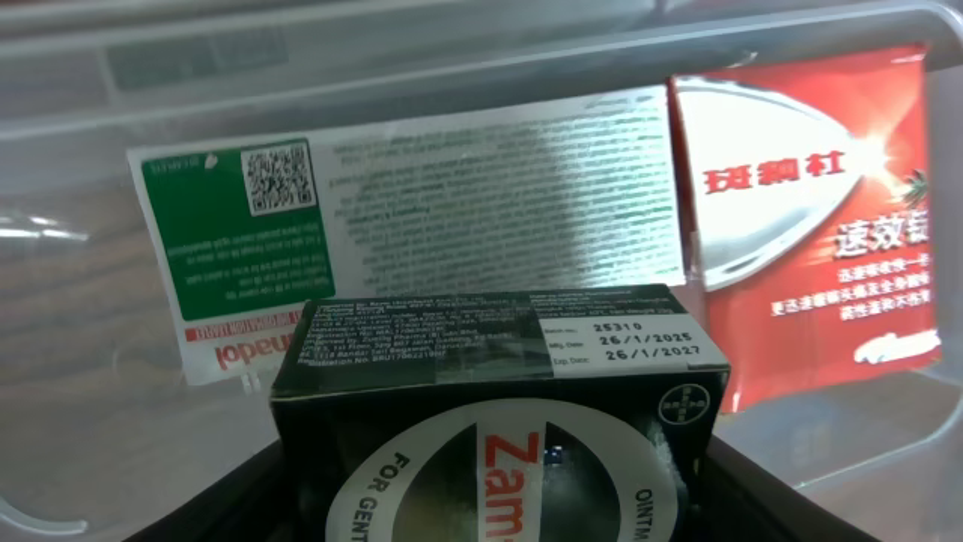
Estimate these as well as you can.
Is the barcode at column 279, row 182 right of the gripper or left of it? left
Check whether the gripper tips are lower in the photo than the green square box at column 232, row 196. yes
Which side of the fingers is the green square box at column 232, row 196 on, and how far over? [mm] left by 52 mm
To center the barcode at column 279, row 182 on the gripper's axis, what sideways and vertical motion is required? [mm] left by 42 mm, up by 44 mm
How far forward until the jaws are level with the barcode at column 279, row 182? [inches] about 1.2 in
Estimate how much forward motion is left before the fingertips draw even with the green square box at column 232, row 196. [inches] about 1.1 in
